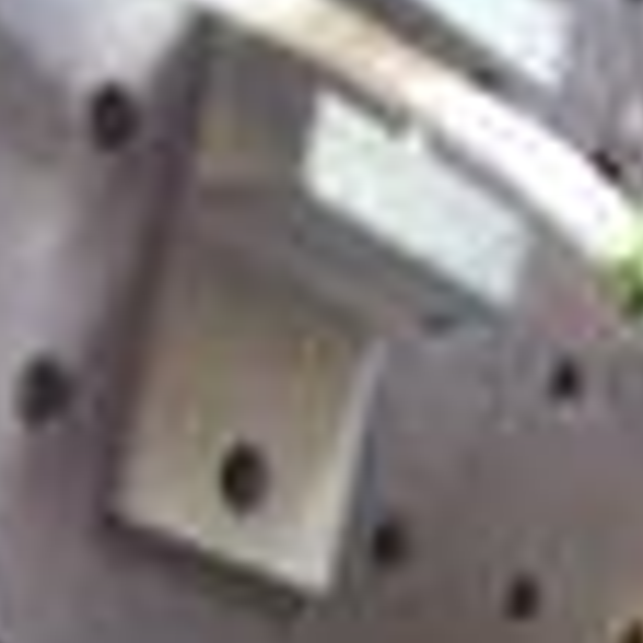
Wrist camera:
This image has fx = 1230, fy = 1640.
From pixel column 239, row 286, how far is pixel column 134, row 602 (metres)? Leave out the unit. 0.030
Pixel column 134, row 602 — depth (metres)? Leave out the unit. 0.139
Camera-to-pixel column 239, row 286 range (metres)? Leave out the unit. 0.142
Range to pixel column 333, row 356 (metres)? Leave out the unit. 0.148
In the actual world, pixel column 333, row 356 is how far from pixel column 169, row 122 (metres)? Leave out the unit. 0.029
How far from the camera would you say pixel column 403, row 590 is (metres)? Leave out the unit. 0.160
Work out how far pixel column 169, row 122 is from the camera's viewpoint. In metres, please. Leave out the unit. 0.141
